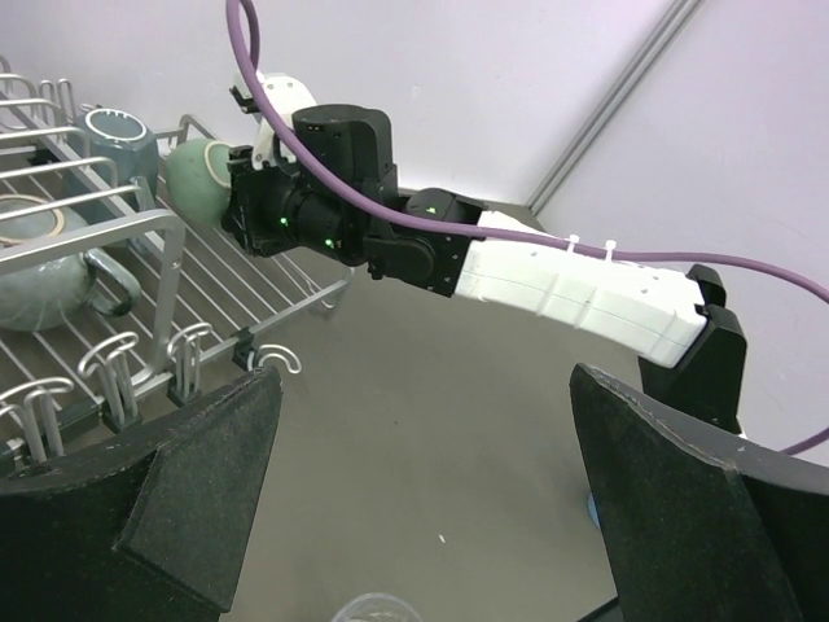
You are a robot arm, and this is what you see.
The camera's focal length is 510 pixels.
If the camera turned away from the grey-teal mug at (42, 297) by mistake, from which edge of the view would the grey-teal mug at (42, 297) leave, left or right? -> Left.
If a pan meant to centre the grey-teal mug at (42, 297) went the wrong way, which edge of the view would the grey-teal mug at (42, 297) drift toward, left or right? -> Left.
